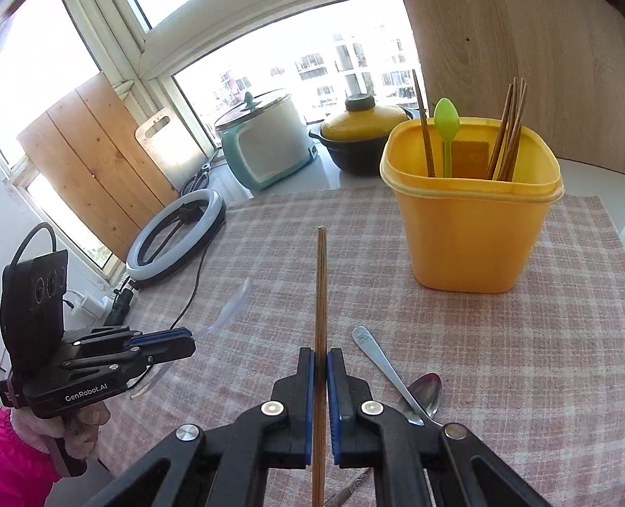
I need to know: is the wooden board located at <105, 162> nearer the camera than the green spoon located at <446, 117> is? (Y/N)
N.
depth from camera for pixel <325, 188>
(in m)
It's roughly 0.454 meters from the lens.
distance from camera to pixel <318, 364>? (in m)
0.114 meters.
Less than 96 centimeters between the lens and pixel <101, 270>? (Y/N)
Y.
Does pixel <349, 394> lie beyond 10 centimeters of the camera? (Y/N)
N.
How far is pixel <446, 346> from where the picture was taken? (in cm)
Roughly 21.9 centimeters from the viewpoint.
